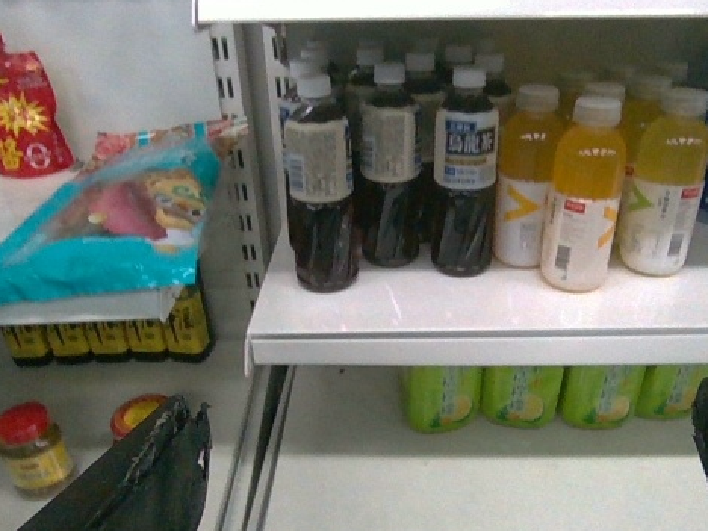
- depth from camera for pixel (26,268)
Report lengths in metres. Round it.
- 0.53 m
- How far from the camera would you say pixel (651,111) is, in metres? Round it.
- 0.58 m
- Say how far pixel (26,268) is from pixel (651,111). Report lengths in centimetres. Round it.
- 59 cm
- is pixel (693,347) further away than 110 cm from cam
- nope
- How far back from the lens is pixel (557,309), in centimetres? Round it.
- 58 cm
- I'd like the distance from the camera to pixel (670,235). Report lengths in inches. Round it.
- 23 in
